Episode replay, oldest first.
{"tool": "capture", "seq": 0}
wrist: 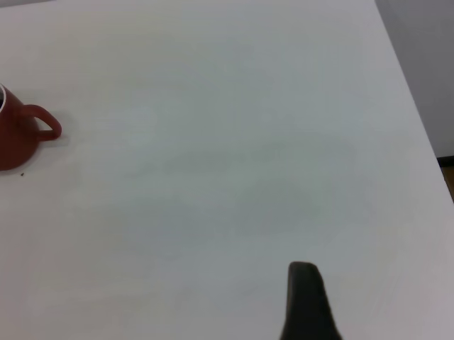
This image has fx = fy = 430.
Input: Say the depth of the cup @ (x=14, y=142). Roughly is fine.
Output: 54 centimeters.
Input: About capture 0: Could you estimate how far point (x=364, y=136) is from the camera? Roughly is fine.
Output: 57 centimeters.
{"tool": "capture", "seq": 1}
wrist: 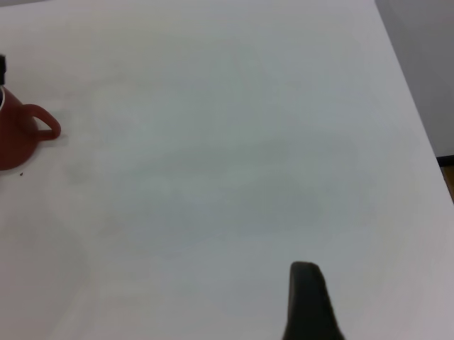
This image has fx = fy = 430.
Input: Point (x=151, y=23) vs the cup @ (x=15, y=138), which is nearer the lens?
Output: The cup @ (x=15, y=138).
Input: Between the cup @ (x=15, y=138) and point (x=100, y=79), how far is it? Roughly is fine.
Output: 16 centimeters.
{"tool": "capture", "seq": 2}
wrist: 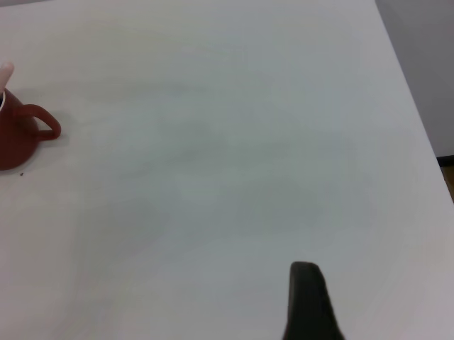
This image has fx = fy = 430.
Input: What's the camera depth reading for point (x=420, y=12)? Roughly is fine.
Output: 77 centimeters.
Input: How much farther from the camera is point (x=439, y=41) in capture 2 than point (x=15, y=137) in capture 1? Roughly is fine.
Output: 29 centimeters.
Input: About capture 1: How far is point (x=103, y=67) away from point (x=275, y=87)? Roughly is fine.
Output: 26 centimeters.
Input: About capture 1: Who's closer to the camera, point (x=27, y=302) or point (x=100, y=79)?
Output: Point (x=27, y=302).
